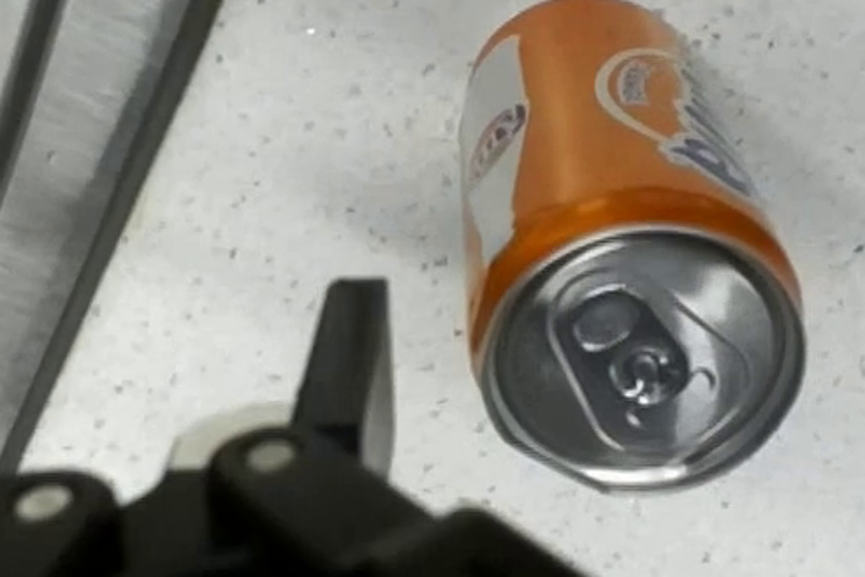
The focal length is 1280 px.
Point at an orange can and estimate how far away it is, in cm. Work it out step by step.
Location: (633, 298)
Opposite edges: (468, 260), (766, 223)
Apparent span = sqrt((766 - 468)**2 + (260 - 223)**2) = 300 px
True span ~ 5.0 cm
Distance = focal length * true span / apparent span = 1280 * 5.0 / 300 = 21.3 cm
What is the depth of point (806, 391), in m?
0.340
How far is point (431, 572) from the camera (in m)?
0.091
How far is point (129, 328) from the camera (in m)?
0.327
